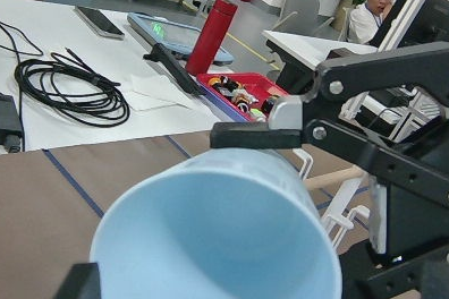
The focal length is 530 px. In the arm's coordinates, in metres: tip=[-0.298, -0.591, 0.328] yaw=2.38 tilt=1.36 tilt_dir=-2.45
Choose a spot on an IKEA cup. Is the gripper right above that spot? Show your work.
IKEA cup: pixel (214, 254)
Going straight down, the gripper lands: below the image
Gap right in the image ≈ 0.009 m
Gap up in the image ≈ 0.080 m
Image right, in the arm's axes = (cos(yaw), sin(yaw)) = (cos(2.38), sin(2.38)) = (-0.724, 0.690)
Image up, in the arm's axes = (-sin(yaw), cos(yaw)) = (-0.690, -0.724)
Move = gap right × image right + gap up × image up = 0.009 × (-0.724, 0.690) + 0.080 × (-0.690, -0.724) = (-0.062, -0.052) m
New position = tip + move = (-0.298, -0.591) + (-0.062, -0.052) = (-0.360, -0.643) m
Distance to move = √((-0.062)² + (-0.052)²) = 0.081 m
Lined up (within 0.02 m)? 0.081 ≥ 0.02, so no
